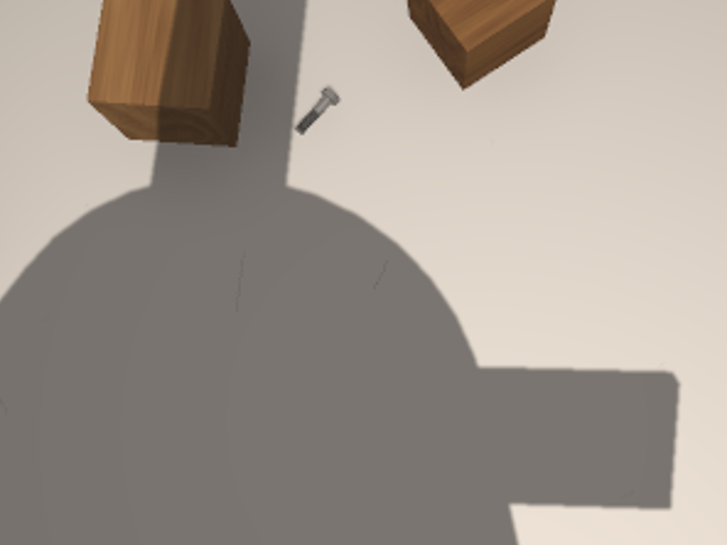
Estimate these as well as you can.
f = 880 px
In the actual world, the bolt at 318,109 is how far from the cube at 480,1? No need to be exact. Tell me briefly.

0.08 metres

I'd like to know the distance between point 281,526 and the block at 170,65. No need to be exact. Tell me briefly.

Roughly 0.19 metres in a straight line.

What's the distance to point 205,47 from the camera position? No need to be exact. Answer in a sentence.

I'd estimate 0.34 metres.

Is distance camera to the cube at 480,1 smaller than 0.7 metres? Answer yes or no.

yes

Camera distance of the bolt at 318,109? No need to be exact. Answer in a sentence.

It's roughly 0.38 metres from the lens.

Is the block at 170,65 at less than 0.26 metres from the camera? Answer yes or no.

no

